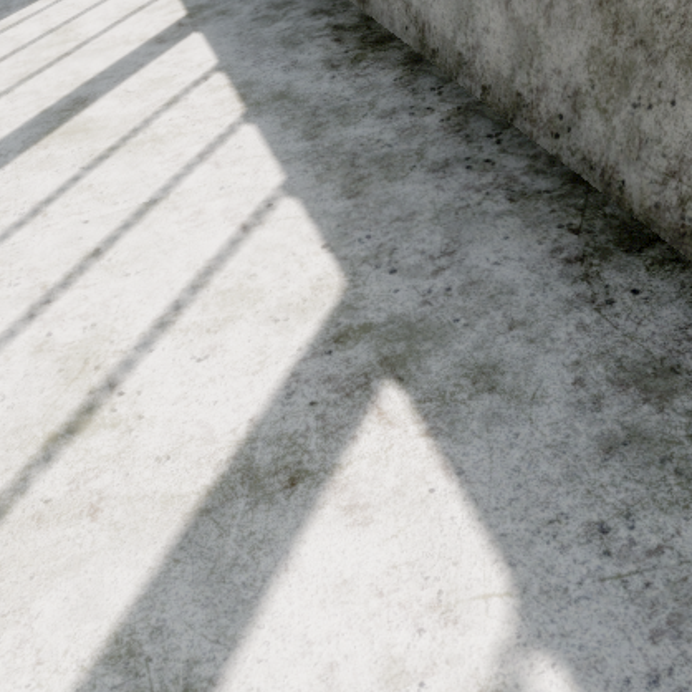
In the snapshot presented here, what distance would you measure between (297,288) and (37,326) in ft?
3.06

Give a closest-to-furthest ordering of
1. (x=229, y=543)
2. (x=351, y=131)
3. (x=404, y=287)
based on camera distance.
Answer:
(x=229, y=543), (x=404, y=287), (x=351, y=131)

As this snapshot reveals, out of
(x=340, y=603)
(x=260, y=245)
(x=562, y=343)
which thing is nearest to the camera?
(x=340, y=603)

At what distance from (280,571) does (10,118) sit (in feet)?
10.3

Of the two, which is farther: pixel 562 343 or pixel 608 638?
pixel 562 343

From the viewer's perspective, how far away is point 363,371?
155 cm

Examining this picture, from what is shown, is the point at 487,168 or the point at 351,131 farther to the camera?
the point at 351,131

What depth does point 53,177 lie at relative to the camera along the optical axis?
2482 millimetres

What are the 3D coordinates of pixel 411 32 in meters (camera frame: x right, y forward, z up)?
(0.33, 2.96, 1.66)

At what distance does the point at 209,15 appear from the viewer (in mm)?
3753

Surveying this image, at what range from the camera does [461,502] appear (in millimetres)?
1265

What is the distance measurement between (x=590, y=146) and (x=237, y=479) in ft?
5.49

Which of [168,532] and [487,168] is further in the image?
[487,168]

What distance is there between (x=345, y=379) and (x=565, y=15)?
1.46 meters

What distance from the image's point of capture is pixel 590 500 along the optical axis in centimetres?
125

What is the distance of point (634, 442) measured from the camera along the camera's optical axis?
1.34 m

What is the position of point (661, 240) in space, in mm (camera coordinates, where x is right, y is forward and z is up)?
(999, 1812, 329)

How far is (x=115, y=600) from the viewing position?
45.6 inches

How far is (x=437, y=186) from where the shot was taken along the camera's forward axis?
6.98ft

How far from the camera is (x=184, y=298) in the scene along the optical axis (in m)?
1.83

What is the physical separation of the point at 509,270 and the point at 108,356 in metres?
1.33

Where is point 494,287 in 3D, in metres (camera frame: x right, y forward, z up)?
(0.46, 1.74, 0.18)

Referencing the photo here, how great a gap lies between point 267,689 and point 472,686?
40cm
